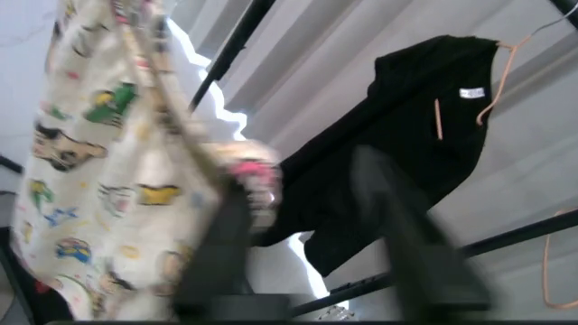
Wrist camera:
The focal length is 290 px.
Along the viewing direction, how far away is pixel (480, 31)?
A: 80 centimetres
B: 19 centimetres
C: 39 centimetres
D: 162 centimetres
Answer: A
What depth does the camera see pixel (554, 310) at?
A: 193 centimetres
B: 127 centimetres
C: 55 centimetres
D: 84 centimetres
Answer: D
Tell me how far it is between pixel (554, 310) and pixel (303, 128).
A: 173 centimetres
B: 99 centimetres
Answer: B
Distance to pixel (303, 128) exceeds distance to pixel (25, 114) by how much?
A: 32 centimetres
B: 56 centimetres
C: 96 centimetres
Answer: A
